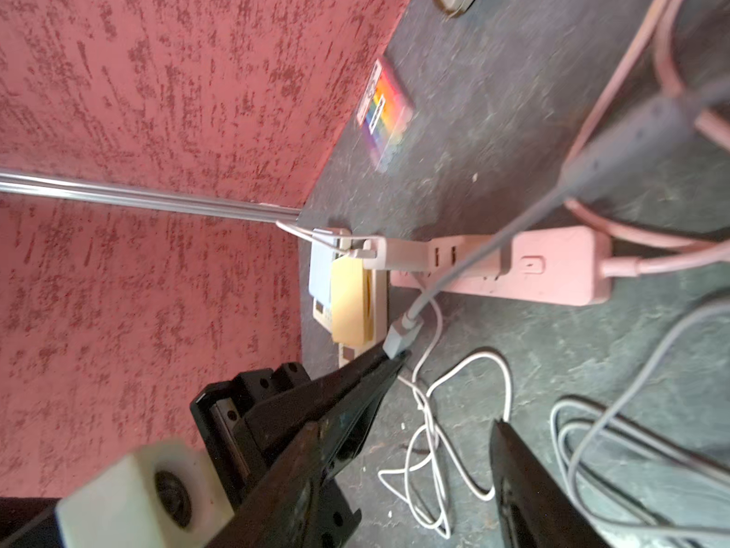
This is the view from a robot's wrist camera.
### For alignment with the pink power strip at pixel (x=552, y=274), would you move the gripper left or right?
right

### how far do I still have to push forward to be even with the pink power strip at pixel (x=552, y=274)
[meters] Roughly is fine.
0.11 m

